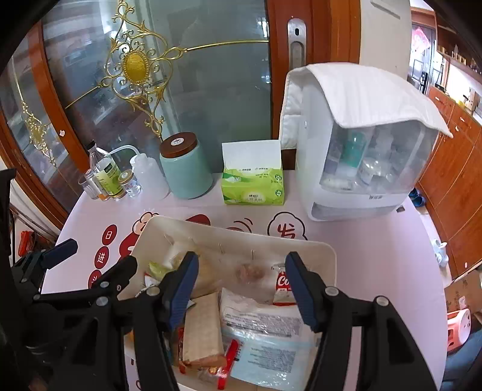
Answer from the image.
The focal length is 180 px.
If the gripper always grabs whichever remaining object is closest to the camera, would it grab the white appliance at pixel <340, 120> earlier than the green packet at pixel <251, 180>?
Yes
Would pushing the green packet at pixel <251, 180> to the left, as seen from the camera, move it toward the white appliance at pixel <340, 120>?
No
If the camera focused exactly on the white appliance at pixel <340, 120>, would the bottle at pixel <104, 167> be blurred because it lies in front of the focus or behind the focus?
Behind the focus
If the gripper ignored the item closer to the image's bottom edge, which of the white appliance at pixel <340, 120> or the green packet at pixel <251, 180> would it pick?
The white appliance
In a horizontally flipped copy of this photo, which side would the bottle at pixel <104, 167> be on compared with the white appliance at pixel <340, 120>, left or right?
Right
